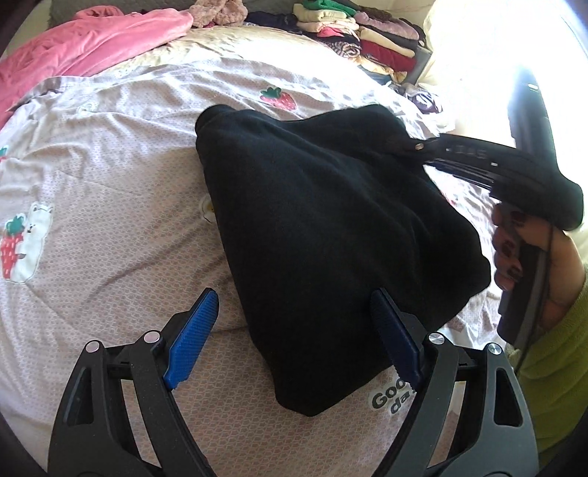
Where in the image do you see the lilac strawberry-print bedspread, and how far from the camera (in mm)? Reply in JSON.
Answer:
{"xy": [107, 164], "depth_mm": 167}

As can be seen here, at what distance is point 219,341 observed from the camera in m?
0.130

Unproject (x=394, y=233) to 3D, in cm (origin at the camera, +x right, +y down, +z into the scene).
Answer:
(6.6, -0.3, 13.9)

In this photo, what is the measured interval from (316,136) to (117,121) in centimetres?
24.7

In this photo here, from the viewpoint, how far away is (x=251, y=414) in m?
0.106

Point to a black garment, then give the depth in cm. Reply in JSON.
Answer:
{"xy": [330, 234], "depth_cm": 13.4}

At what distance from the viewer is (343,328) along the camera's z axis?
4.40 inches

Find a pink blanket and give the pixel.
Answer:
(89, 46)

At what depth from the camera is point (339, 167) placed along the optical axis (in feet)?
0.539

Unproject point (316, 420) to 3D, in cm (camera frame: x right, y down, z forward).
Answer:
(1.4, 11.6, 11.0)

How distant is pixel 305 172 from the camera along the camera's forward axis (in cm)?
15.4

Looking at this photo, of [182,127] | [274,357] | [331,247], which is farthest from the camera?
[182,127]

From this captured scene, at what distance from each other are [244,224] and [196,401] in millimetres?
115

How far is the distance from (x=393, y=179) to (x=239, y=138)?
0.126 m

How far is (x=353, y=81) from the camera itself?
516 mm

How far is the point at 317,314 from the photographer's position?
113 mm

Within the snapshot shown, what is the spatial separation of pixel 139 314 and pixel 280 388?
101 millimetres

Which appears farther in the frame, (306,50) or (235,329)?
(306,50)

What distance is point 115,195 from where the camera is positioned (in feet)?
0.513

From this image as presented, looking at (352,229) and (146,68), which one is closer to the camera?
(352,229)
